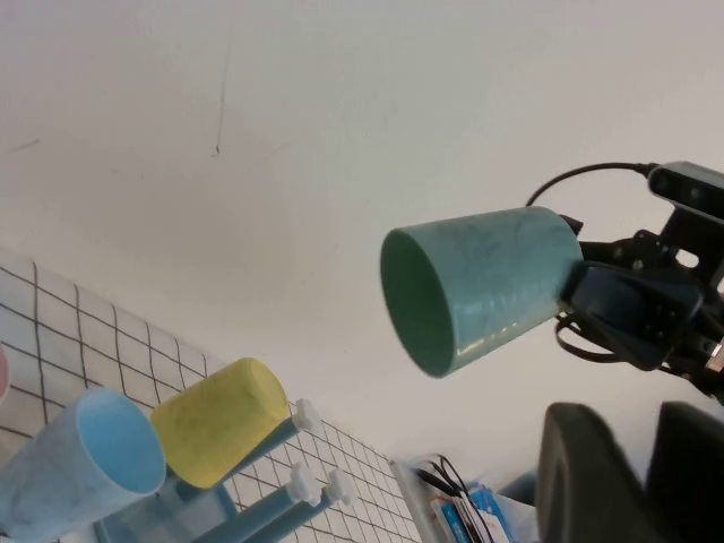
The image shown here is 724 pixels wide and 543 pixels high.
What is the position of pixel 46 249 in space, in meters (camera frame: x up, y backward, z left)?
(0.029, -0.628, 0.284)

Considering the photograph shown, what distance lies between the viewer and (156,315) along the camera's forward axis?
719mm

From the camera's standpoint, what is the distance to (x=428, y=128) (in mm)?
673

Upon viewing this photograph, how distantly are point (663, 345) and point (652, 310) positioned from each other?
0.02 meters

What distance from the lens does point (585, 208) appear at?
2.681 ft

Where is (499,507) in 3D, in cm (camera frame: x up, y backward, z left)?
(-40.6, -123.4, -25.3)

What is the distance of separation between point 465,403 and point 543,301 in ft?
2.26

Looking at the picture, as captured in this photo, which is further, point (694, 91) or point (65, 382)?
point (694, 91)

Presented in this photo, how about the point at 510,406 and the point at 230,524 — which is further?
the point at 510,406

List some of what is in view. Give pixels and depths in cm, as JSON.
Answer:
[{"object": "cup", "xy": [482, 290], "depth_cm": 34.7}]

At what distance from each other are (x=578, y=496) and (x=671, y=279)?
1.045ft

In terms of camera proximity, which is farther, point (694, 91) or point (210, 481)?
point (694, 91)

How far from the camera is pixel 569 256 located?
367 mm

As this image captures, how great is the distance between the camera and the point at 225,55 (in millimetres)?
563

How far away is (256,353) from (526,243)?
19.79 inches

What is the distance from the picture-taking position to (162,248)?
2.184 ft

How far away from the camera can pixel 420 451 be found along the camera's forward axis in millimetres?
1076

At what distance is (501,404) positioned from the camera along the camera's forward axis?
41.80 inches
